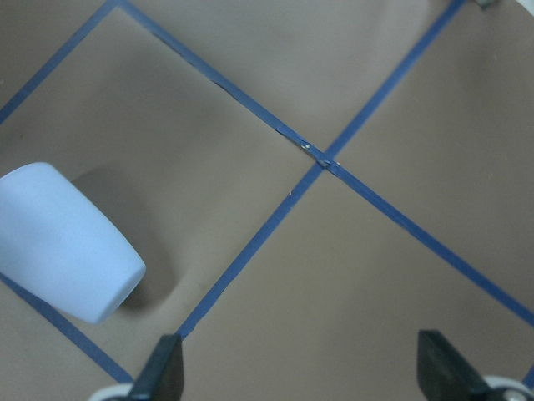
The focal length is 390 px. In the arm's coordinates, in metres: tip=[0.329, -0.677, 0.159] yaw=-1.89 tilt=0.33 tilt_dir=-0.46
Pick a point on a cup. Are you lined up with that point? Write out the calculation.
Cup: at (63, 252)
Going straight down, the gripper lands at: (277, 316)
Offset right in the picture ≈ -0.144 m
Offset up in the picture ≈ 0.048 m
Picture right, in the arm's axes = (cos(yaw), sin(yaw)) = (cos(-1.89), sin(-1.89)) = (-0.314, -0.949)
Picture up, in the arm's axes = (-sin(yaw), cos(yaw)) = (0.949, -0.314)
Move = offset right · picture right + offset up · picture up = -0.144 · (-0.314, -0.949) + 0.048 · (0.949, -0.314) = (0.091, 0.122) m
New position = tip + move = (0.329, -0.677) + (0.091, 0.122) = (0.420, -0.555) m
Length of the move = √(0.091² + 0.122²) = 0.152 m
Lined up (within 0.02 m)? 0.152 ≥ 0.02, so no
